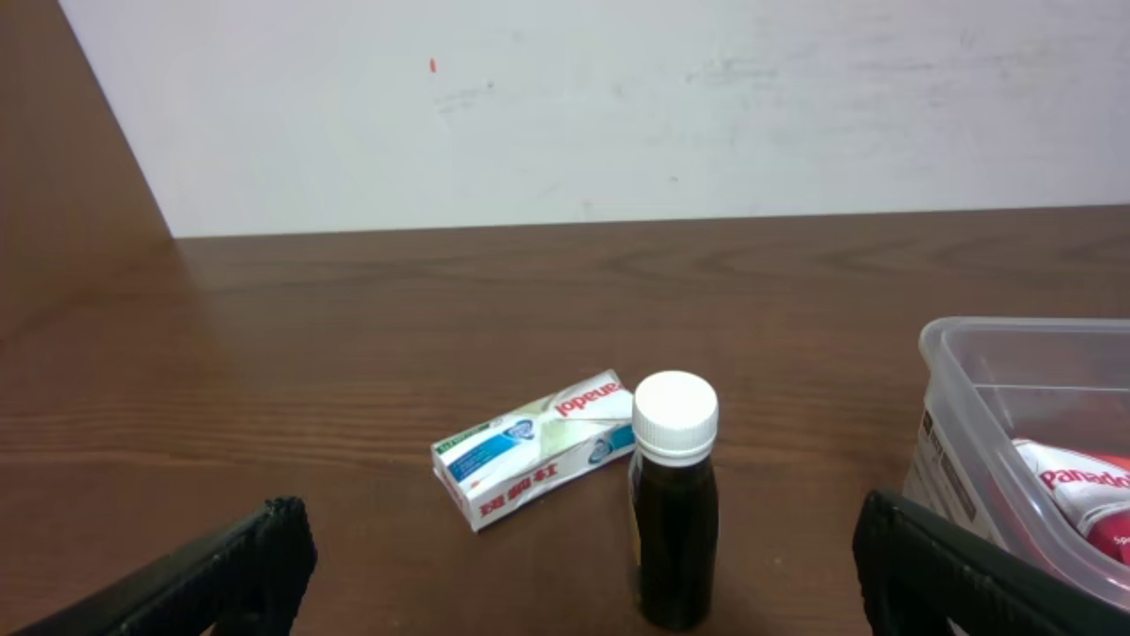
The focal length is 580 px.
[INFO] the white cap - width (centimetres): 3
[INFO] farther from camera (the white cap vs the container seen at column 1030, row 377): container
[INFO] the white cap seen at column 677, row 400 → the white toothpaste box seen at column 516, row 456 length (centimetres): 12
